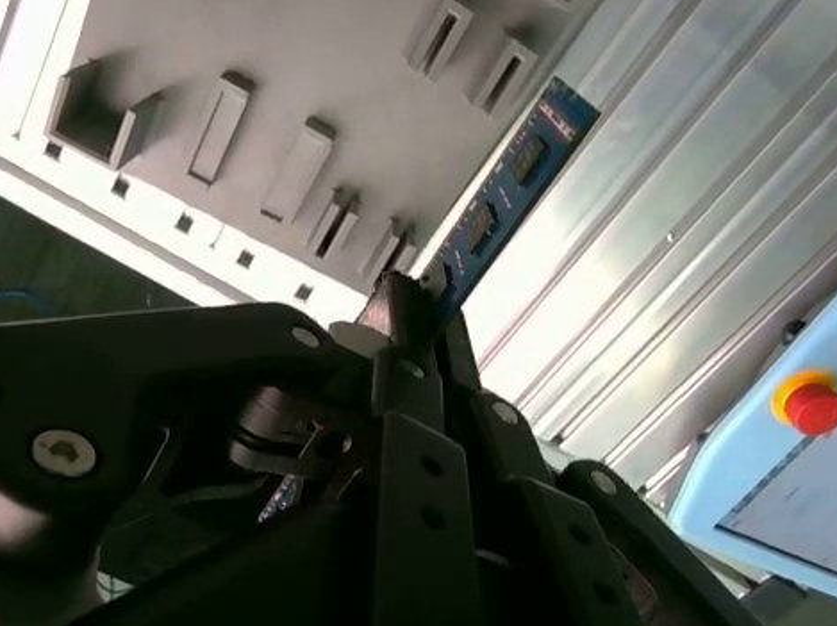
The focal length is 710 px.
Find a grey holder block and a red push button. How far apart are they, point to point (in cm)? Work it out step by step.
Grey holder block: at (88, 125), depth ≈ 35.9 cm
Red push button: at (814, 407), depth ≈ 38.7 cm
Offset across the image ≈ 41.6 cm
Depth offset = 38.7 − 35.9 = 2.8 cm
Distance = √(offset across the image² + depth offset²) = √(41.6² + 2.8²) = 41.7 cm
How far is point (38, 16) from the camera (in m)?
0.351
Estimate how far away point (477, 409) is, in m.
0.131
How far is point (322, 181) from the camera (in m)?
0.383
